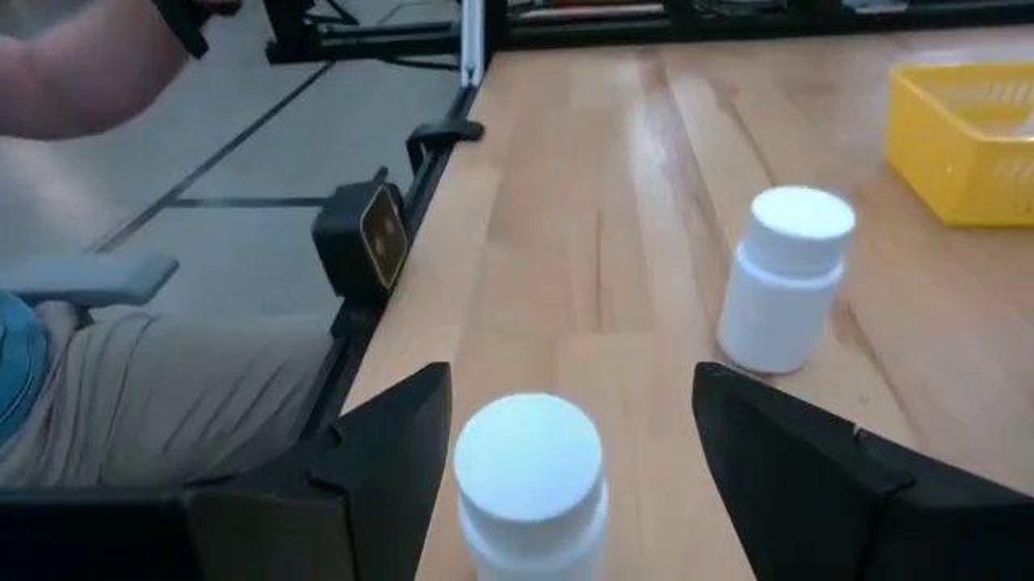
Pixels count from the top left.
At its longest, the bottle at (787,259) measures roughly 3.0 in.
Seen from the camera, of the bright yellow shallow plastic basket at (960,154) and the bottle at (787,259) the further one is the bright yellow shallow plastic basket.
